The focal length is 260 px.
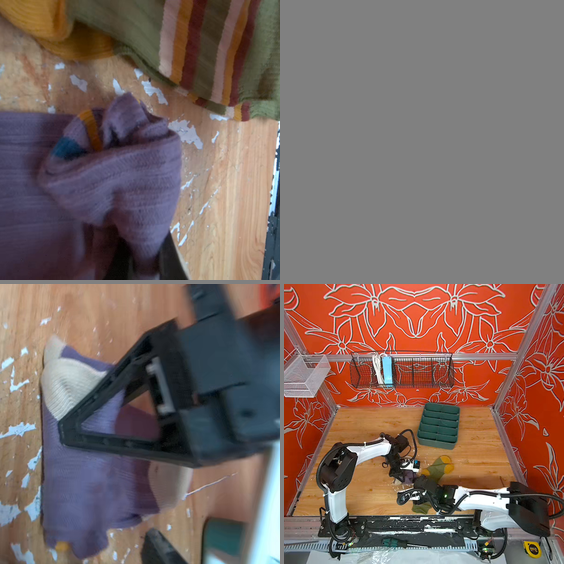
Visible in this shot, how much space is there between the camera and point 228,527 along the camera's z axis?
346mm

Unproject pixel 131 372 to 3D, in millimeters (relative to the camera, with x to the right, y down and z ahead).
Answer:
(-6, -27, 144)

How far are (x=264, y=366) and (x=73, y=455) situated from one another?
0.355 ft

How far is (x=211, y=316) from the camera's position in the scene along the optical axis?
0.358 feet

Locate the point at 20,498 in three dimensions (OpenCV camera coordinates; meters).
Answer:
(-0.077, 0.046, 0.156)

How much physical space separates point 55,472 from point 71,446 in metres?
0.02

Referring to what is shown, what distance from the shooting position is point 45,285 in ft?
0.59

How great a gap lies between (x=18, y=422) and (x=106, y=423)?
5.8cm

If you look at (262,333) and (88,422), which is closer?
(262,333)

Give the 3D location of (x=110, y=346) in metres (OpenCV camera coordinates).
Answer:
(-0.028, -0.068, 0.238)

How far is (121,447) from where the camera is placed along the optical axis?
143 mm

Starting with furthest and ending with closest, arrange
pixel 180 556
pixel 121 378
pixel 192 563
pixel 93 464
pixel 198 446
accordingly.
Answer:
pixel 192 563
pixel 93 464
pixel 121 378
pixel 198 446
pixel 180 556

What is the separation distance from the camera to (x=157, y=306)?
1.022ft

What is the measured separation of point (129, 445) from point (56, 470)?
0.05 metres

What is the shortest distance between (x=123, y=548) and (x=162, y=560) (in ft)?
0.54

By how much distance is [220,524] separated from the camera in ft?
1.16

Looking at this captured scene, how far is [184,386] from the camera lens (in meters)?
0.13

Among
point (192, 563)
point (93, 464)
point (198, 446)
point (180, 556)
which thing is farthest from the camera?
point (192, 563)

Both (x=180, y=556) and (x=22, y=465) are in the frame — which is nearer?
(x=180, y=556)

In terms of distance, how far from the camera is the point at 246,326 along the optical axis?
0.13m

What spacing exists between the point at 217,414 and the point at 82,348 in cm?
13.4

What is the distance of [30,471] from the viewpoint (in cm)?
16.2
